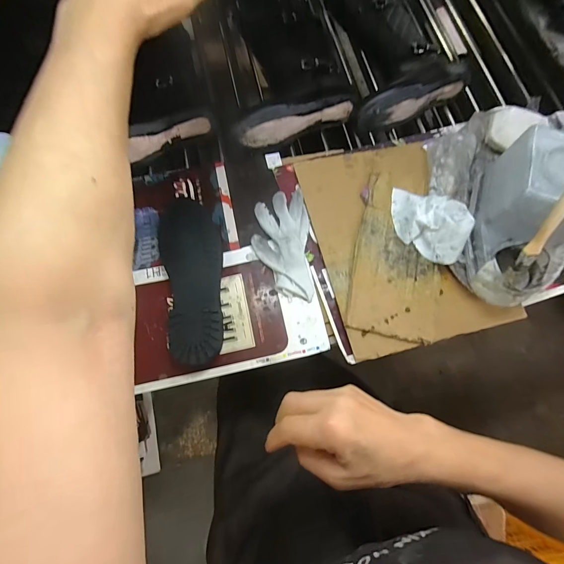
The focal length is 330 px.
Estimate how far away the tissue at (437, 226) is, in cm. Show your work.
Opposite edges: (392, 223), (474, 223)
Physical size ~ 11.6 cm
Size in pixels = 474 - 392 = 82 px
Distance = focal length * physical size / size in pixels = 330 * 11.6 / 82 = 46.7 cm
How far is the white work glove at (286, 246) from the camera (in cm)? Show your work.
Opposite edges: (298, 188), (307, 302)
Physical size ~ 16.6 cm
Size in pixels = sqrt((307 - 298)**2 + (302 - 188)**2) = 114 px
Distance = focal length * physical size / size in pixels = 330 * 16.6 / 114 = 48.1 cm
